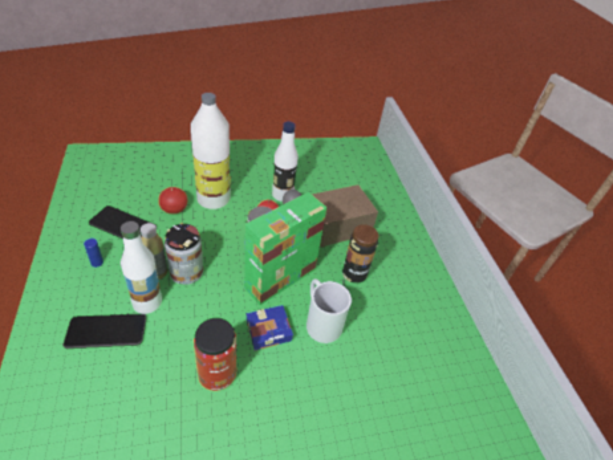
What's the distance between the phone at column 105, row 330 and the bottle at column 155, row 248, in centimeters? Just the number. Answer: 18.6
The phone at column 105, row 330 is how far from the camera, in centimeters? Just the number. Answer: 91.8
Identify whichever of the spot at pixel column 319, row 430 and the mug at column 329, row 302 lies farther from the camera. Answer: mug at column 329, row 302
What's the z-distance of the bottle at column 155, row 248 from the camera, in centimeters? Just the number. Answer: 95.3
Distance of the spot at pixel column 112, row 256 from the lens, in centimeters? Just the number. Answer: 105.4
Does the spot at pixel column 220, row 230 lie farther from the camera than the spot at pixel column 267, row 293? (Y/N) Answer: Y.
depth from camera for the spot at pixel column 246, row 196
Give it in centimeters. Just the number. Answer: 123.8
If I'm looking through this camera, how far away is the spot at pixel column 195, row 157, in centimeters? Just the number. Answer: 108.7
